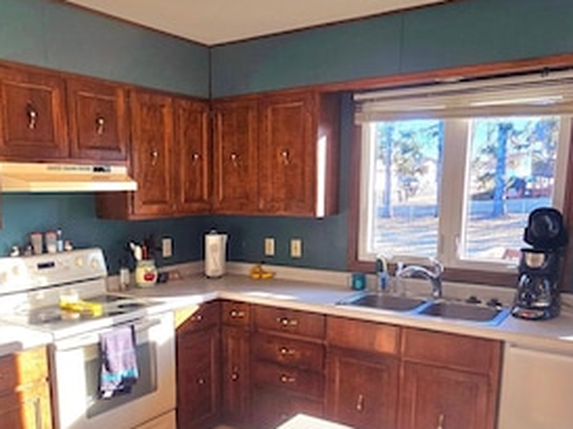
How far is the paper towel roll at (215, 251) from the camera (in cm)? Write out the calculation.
Opposite edges: (215, 231), (213, 278)
Actual span ~ 32.4 cm
Span in the image = sqrt((215 - 213)**2 + (278 - 231)**2) = 47 px
Focal length ~ 550 px
Depth = focal length * actual span / span in the image = 550 * 32.4 / 47 = 379.1 cm
